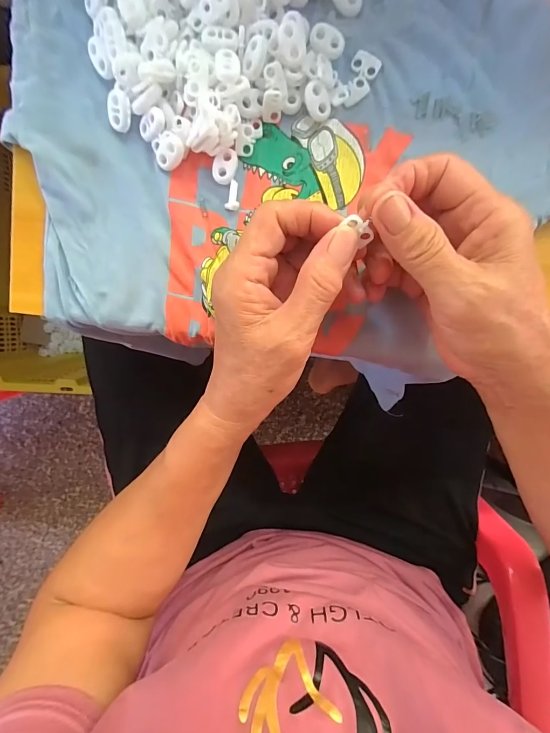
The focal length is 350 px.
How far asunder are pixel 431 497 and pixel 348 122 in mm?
345

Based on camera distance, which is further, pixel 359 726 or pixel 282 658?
pixel 282 658

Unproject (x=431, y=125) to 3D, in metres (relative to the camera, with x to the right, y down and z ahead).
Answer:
(0.105, -0.161, 0.234)

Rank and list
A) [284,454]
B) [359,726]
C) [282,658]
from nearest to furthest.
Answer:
[359,726] < [282,658] < [284,454]

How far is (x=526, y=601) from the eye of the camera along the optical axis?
31.9 centimetres

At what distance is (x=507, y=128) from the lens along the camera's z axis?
229 millimetres

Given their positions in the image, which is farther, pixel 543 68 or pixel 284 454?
pixel 284 454

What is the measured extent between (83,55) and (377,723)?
0.435 m

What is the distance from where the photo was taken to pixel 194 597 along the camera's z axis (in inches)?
12.82

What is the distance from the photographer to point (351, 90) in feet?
0.750

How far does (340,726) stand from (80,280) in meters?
0.307

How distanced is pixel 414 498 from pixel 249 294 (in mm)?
304

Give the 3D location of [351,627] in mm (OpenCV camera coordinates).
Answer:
(50, 173, 231)

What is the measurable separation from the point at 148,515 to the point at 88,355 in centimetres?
20.4

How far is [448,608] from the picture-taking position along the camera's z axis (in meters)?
0.361

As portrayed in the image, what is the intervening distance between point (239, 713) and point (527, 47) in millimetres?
416

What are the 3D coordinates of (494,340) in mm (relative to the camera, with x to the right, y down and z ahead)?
(105, -13, 168)

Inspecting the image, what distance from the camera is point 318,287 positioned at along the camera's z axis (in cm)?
17.6

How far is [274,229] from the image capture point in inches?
7.04

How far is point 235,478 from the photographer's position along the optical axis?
44.6 centimetres

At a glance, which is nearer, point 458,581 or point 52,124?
point 52,124

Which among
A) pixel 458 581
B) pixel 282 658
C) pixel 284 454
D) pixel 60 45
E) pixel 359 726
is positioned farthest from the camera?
pixel 284 454

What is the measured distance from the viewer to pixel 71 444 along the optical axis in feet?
2.723
